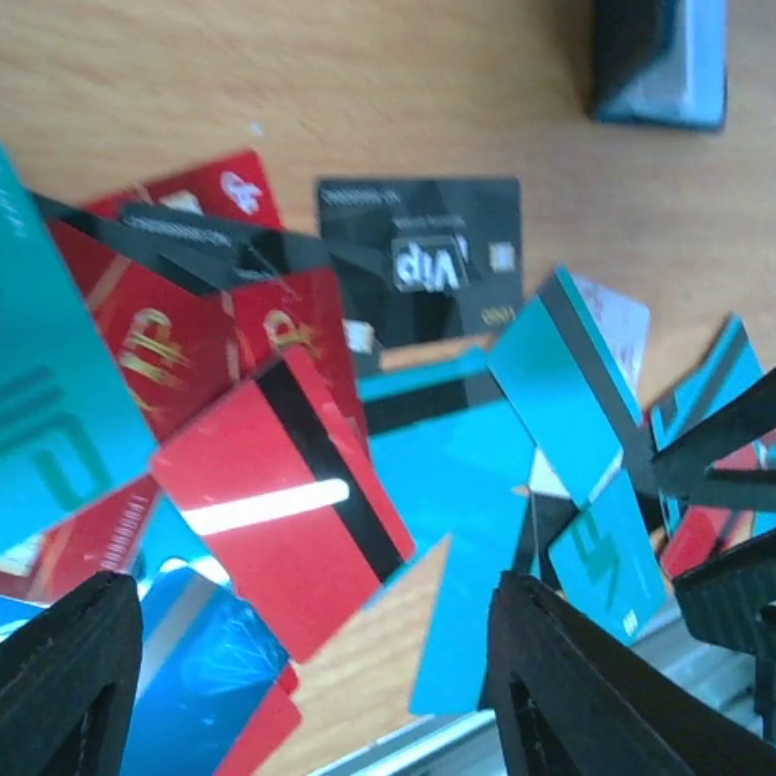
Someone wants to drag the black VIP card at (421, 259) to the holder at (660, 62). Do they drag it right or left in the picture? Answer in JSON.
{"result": "right"}

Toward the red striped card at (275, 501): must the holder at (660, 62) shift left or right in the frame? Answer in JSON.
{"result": "left"}

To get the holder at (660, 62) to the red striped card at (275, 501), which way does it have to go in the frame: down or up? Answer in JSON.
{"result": "down"}

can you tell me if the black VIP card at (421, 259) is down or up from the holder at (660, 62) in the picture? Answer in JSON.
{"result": "down"}

